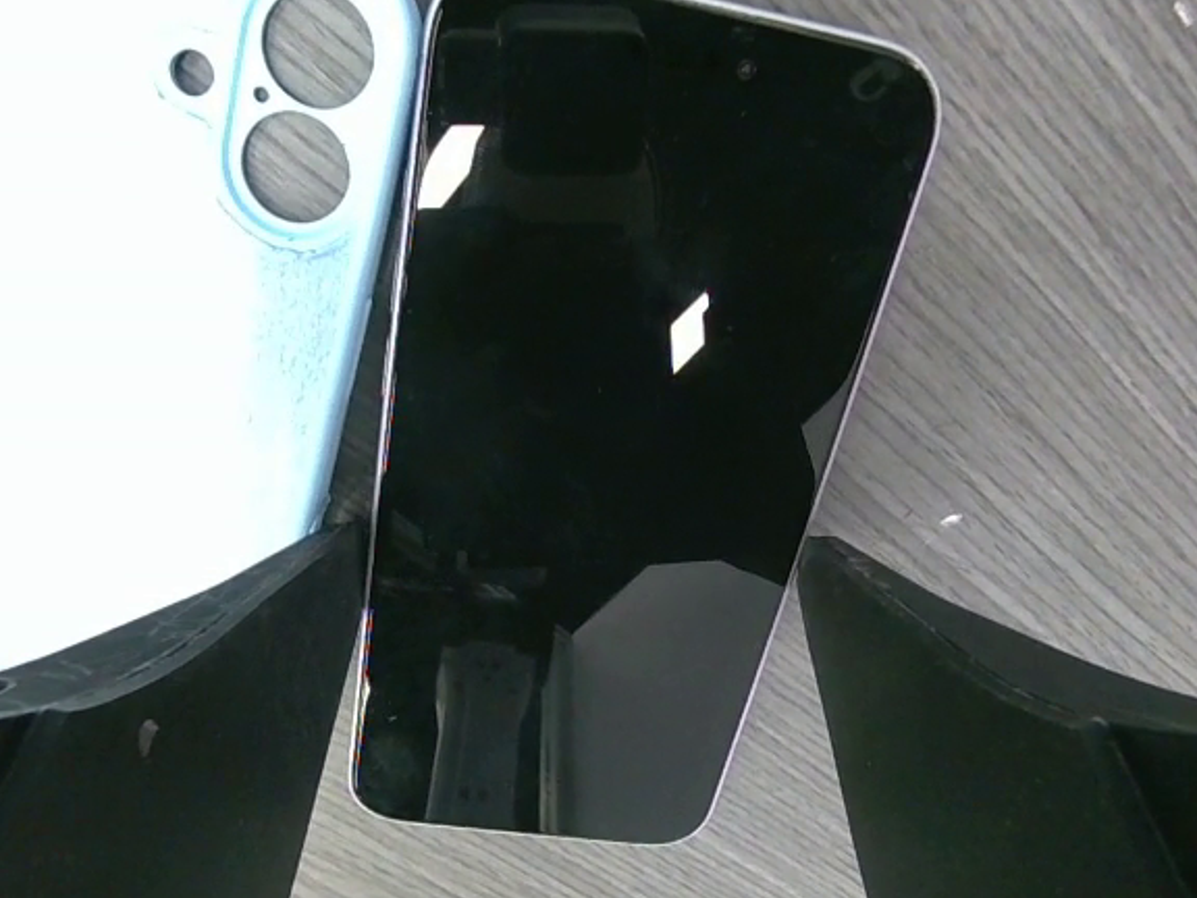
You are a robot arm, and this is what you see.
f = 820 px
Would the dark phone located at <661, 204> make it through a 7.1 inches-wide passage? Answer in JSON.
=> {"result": true}
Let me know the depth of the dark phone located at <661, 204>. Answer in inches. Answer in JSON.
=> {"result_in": 5}
